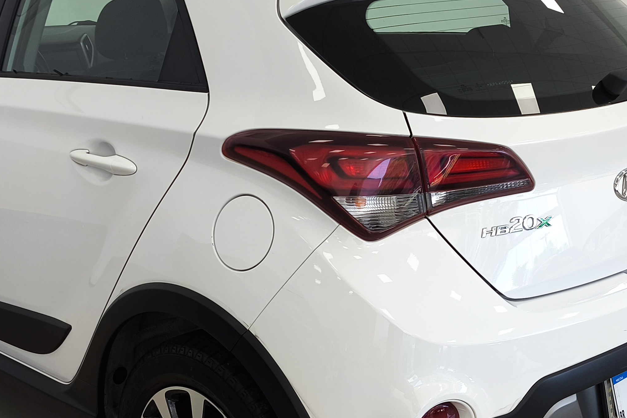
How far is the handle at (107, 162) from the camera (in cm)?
224.6
